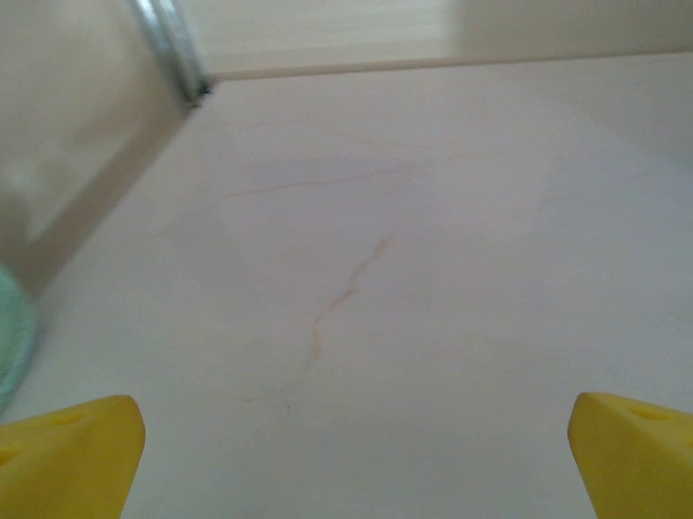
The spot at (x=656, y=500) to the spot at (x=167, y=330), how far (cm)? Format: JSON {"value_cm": 21.3}
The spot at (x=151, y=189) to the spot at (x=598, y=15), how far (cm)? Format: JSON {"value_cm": 40.1}
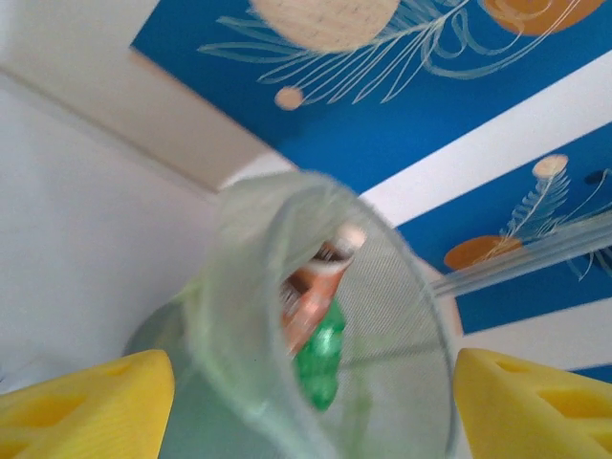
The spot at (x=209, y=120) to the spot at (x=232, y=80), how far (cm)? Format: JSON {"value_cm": 7.7}
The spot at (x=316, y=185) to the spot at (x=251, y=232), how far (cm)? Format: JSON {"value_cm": 9.4}
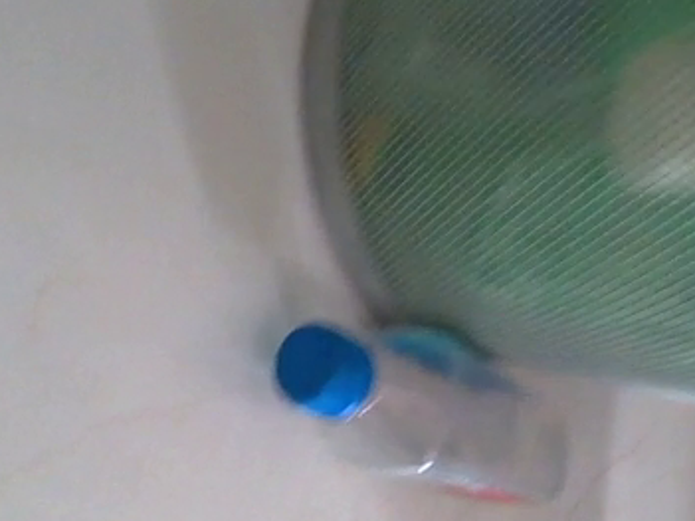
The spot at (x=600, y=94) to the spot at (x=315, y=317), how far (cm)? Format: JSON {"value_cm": 13.5}
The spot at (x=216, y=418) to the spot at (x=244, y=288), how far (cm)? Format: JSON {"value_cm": 4.6}
